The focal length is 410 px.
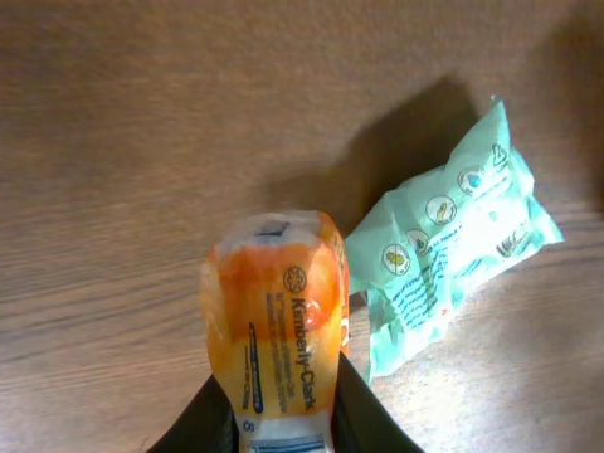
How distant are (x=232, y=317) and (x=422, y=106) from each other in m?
0.163

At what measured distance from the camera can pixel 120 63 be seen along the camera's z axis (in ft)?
0.525

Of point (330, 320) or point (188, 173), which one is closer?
point (330, 320)

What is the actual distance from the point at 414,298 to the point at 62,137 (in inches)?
6.15

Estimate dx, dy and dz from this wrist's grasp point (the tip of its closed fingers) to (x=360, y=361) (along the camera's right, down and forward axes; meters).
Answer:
(0.036, 0.041, 0.131)

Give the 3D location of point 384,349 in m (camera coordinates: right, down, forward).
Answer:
(0.035, 0.053, 0.178)

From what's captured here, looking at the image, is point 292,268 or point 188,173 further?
point 188,173

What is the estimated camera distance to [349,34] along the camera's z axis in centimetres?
17.9

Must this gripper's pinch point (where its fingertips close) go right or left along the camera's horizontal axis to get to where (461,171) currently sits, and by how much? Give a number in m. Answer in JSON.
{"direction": "right", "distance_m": 0.070}

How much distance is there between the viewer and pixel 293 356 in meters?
0.067

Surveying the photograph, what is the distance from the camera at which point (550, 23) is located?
0.201 metres

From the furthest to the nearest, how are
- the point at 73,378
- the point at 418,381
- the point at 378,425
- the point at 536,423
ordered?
the point at 536,423, the point at 418,381, the point at 73,378, the point at 378,425

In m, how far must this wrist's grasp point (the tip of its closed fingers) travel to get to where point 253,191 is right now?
0.106

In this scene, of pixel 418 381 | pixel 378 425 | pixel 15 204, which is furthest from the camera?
pixel 418 381

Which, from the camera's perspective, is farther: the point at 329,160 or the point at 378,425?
the point at 329,160

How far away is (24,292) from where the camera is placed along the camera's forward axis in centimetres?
17.3

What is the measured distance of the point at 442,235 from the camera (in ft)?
0.570

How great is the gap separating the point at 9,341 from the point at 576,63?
0.304 m

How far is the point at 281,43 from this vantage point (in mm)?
173

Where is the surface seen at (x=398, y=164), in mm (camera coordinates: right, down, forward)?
(47, -30, 201)

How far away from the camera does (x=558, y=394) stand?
0.272 meters

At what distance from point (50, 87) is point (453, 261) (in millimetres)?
180

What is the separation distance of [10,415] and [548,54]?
313 mm

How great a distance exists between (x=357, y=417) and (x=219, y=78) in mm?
146

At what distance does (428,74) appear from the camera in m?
0.193

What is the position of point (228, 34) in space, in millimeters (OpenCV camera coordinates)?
(-30, -79, 167)

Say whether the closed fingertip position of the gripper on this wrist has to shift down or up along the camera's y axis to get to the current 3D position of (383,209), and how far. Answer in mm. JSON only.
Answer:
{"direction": "up", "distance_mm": 41}
